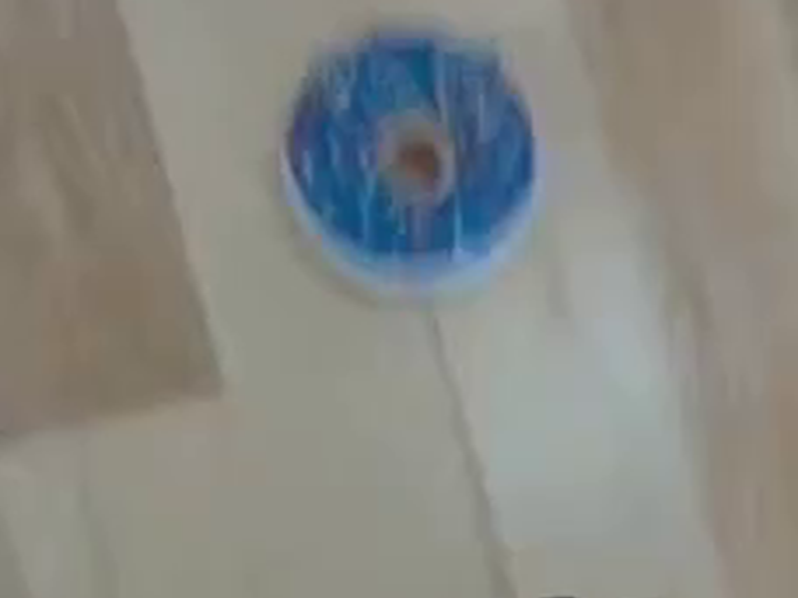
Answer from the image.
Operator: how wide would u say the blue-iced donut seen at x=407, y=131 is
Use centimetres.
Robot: I'd put it at 4.7 centimetres.
